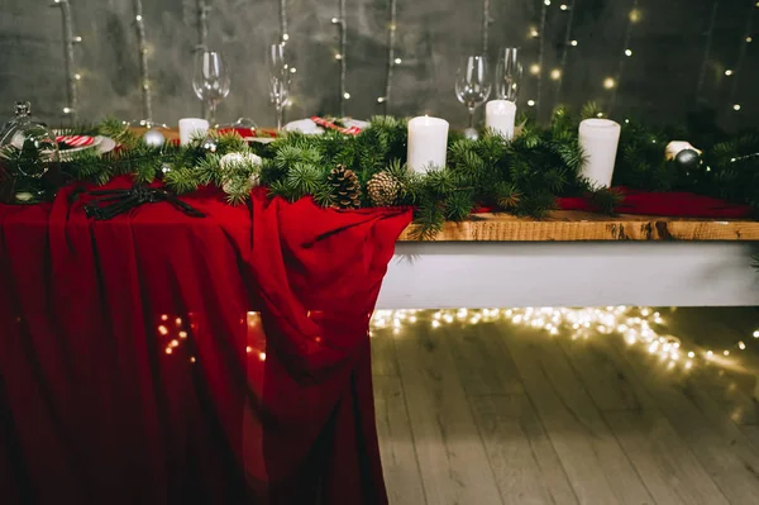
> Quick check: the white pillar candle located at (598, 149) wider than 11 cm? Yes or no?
No.
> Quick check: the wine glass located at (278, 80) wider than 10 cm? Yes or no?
No.
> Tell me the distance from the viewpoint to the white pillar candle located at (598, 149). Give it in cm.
About 237.8 cm.
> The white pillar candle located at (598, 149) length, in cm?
My estimate is 14.6 cm.
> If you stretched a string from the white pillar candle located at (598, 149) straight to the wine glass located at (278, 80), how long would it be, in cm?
It's about 84.3 cm.
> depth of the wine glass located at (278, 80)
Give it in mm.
I'd estimate 2718 mm.
